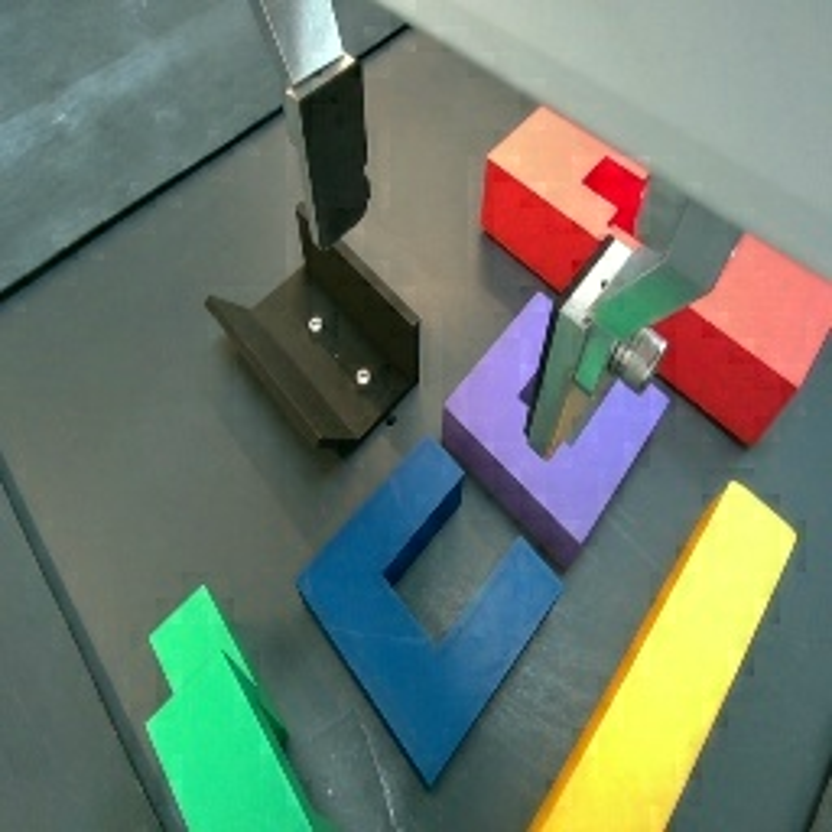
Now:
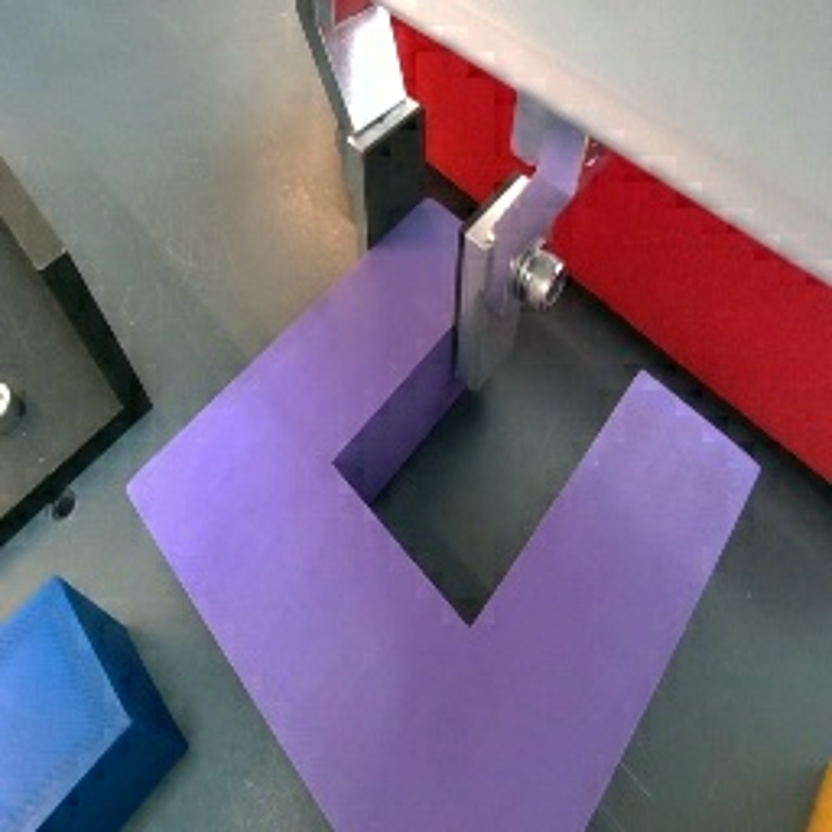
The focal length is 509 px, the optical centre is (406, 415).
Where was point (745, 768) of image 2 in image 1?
[670, 515]
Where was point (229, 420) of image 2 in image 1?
[473, 383]
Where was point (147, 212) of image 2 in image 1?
[395, 291]
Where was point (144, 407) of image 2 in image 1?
[417, 381]
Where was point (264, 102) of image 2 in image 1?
[441, 231]
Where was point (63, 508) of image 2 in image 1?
[390, 421]
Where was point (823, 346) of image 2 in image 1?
[702, 358]
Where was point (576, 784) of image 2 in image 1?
[607, 493]
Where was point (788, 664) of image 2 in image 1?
[689, 483]
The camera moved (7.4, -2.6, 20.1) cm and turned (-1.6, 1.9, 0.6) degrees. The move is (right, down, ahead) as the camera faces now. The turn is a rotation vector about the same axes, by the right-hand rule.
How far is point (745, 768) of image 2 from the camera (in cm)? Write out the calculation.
Match in image 1: (670, 515)
Lens distortion: small, but non-square pixels can throw off triangulation
Depth ≈ 11.6 cm
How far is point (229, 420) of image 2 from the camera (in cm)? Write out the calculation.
Match in image 1: (473, 383)
Lens distortion: small
Without the rotation = (473, 383) rotated by (1.6, -1.9, -0.6) degrees = (456, 368)
Disparity in x = 456 − 229 = 227 px
Pixels from centre = 456 − 406 = 50 px
Depth = (focal length × move right − pixels from centre × move ahead) / disparity = (509 × 7.4 − 50 × 20.1) / 227 = (3766.6 − 1005) / 227 = 2761.6 / 227 = 12.2 cm
